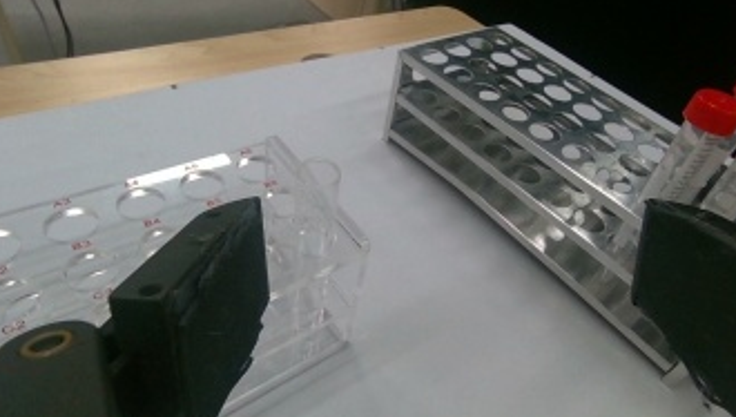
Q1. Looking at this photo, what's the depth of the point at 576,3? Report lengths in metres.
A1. 1.100 m

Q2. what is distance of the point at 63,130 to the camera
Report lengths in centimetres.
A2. 32.5 cm

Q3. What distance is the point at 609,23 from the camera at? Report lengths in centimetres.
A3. 104.2 cm

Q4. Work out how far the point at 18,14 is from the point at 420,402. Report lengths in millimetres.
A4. 1909 mm

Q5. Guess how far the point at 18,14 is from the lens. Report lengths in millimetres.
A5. 1604 mm

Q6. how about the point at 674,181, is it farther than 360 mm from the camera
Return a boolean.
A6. false

